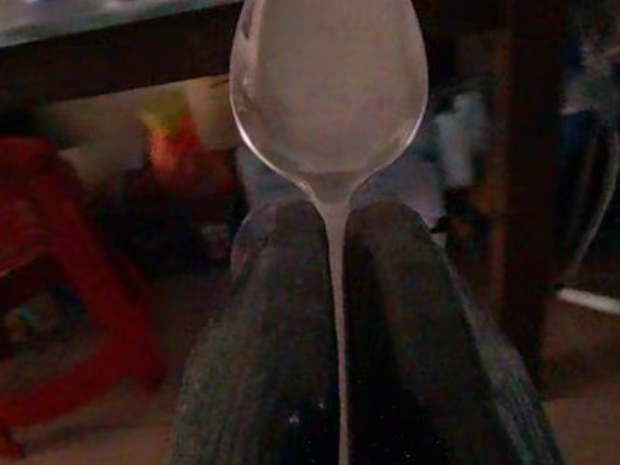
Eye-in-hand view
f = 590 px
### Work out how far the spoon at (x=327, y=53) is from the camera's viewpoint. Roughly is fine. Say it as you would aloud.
Twelve centimetres

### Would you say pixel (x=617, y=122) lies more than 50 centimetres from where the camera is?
Yep

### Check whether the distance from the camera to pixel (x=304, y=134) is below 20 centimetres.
Yep

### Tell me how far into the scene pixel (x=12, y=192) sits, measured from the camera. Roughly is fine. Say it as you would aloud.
Eighty-eight centimetres

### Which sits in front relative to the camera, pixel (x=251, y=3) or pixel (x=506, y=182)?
Pixel (x=251, y=3)

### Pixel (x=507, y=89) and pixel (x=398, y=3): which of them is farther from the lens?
Pixel (x=507, y=89)

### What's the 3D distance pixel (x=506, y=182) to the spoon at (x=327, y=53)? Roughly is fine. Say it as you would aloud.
Sixty-four centimetres

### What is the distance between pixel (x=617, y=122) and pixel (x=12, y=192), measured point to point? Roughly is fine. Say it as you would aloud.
Ninety-eight centimetres

